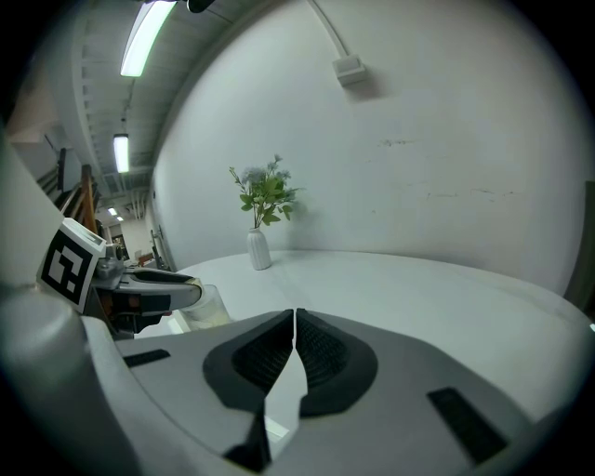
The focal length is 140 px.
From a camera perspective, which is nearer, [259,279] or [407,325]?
[407,325]

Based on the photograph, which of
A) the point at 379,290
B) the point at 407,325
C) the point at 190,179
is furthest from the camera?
the point at 190,179

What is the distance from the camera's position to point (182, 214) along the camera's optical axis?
1177 millimetres

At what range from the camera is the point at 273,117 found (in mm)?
430

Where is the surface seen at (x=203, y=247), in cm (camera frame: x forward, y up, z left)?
(104.8, -7.4, 78.8)

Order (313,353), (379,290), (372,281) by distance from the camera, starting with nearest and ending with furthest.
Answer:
(313,353)
(379,290)
(372,281)

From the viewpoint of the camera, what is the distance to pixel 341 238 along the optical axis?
1.427 feet

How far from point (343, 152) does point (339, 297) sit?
381 mm

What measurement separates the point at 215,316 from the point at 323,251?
14.76 inches

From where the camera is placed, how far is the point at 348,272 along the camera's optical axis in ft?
1.035

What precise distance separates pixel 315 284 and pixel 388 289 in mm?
147

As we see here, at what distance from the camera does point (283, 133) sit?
1.419ft

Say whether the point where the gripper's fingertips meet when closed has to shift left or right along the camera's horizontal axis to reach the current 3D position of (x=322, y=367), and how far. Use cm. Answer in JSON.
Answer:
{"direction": "right", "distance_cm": 2.3}

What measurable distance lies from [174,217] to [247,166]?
154.9 centimetres

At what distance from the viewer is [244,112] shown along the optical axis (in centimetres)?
48.7

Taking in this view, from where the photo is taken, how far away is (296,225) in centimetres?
51.3

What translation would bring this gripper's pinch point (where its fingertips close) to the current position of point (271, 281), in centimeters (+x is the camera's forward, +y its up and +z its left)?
(22.8, -5.1, 5.8)

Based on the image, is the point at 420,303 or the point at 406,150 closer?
the point at 420,303

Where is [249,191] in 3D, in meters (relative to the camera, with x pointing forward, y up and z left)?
(0.363, 0.129, 0.130)

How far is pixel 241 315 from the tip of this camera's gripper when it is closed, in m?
0.178

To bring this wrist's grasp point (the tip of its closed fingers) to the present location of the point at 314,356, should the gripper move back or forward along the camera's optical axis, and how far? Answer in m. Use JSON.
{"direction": "back", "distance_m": 0.028}

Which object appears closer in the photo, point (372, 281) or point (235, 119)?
point (372, 281)

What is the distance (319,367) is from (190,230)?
148.7 centimetres

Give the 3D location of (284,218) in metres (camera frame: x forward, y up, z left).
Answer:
(0.528, 0.080, 0.047)

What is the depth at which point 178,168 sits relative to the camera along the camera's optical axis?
1.039m

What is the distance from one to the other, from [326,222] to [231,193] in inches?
20.16

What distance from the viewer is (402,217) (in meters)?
0.326
